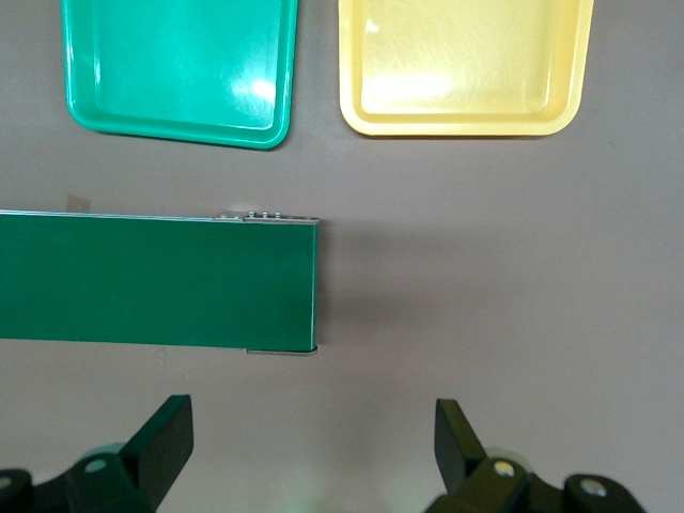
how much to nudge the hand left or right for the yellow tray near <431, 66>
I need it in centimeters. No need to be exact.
Right: 11cm.
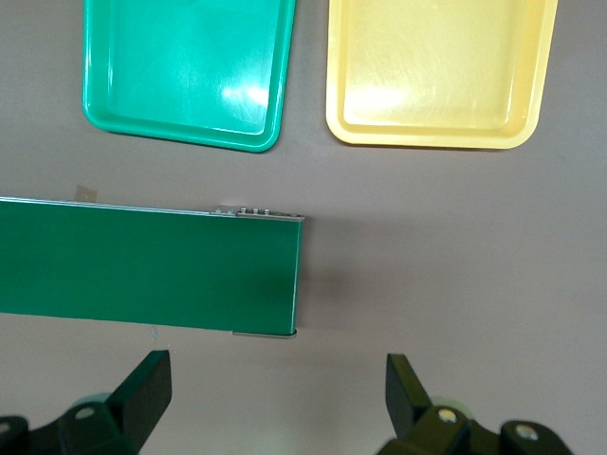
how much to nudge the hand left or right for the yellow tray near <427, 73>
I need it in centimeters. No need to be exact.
Right: 17cm.
